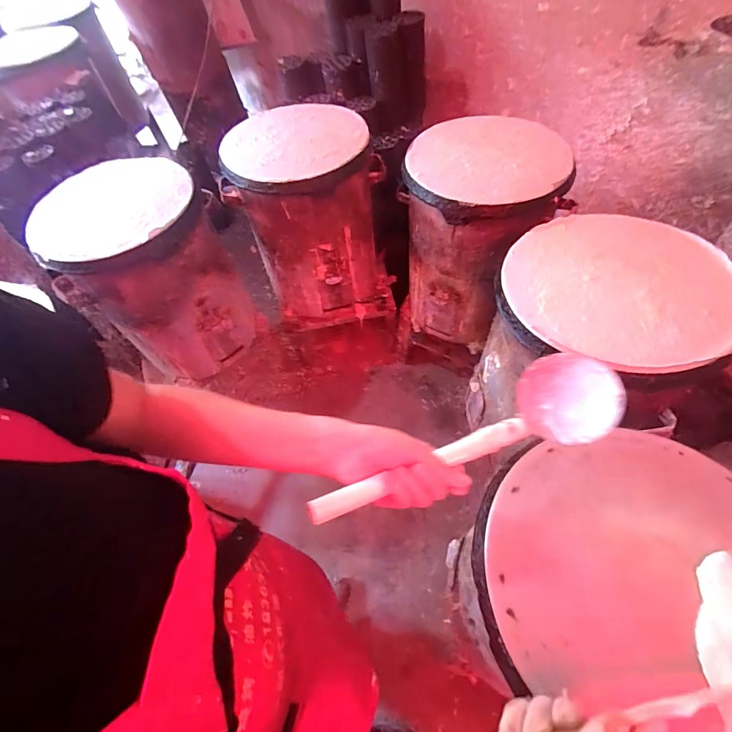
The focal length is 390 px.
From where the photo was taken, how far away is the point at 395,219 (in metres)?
1.333

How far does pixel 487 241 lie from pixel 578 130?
674mm

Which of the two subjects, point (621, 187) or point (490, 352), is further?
point (621, 187)

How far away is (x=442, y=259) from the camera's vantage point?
1006 millimetres

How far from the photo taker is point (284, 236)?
1062 millimetres

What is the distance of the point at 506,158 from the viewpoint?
897 millimetres

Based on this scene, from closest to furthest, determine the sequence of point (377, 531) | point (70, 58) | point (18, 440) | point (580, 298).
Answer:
point (18, 440) < point (580, 298) < point (377, 531) < point (70, 58)

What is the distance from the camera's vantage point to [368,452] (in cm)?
35.9

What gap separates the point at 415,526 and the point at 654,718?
913mm

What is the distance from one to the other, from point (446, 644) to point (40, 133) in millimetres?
2045

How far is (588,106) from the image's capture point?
1223 mm

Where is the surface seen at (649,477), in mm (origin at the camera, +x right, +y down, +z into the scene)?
(368, 144, 510)

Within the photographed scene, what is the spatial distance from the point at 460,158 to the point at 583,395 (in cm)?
71.8

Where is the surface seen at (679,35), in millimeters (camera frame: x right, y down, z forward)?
(775, -817, 965)

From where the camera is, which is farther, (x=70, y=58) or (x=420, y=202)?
(x=70, y=58)

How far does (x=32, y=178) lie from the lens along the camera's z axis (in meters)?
1.303

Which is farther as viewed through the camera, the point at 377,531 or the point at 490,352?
the point at 377,531

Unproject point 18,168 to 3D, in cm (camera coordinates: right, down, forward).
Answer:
(-113.8, -64.9, 128.8)

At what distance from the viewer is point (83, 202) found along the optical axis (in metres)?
0.910

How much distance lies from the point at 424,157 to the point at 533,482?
0.785 meters

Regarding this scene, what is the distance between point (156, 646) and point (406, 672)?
1.115 metres

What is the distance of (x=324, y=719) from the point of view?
19.94 inches

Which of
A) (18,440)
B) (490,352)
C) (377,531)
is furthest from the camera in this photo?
(377,531)
